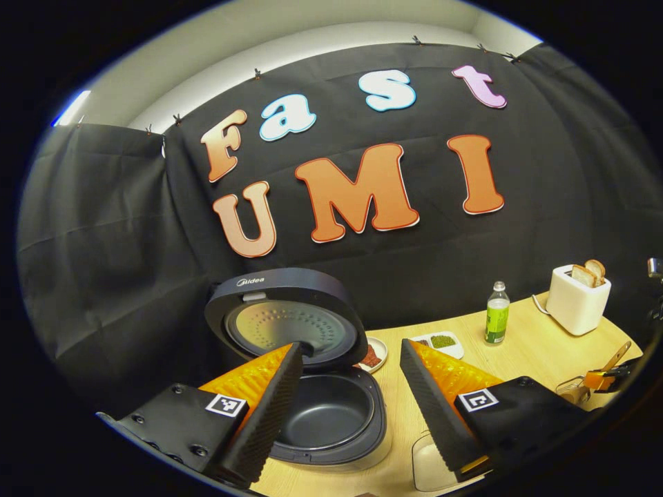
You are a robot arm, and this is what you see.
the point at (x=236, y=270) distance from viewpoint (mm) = 1026
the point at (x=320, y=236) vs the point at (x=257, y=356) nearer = point at (x=257, y=356)
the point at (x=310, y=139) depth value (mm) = 702
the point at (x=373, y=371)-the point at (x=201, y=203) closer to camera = point at (x=373, y=371)
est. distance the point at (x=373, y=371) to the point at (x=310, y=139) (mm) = 881
